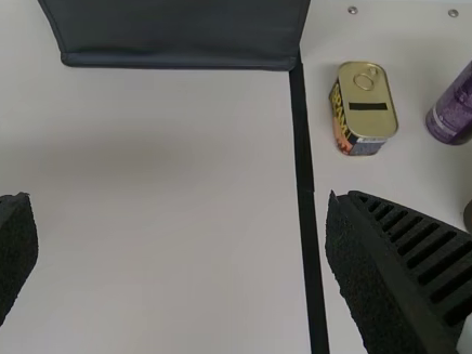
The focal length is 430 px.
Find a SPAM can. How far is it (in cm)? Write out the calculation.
Position in the image: (364, 112)
Opposite edges: (358, 62), (369, 154)
Apparent span = √((369 − 358)² + (154 − 62)²) = 93 px
Actual span ≈ 10.8 cm
Depth = focal length × actual span ÷ apparent span = 430 × 10.8 ÷ 93 = 49.9 cm
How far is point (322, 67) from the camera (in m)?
0.544
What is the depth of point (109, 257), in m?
0.438
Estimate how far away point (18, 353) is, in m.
0.397
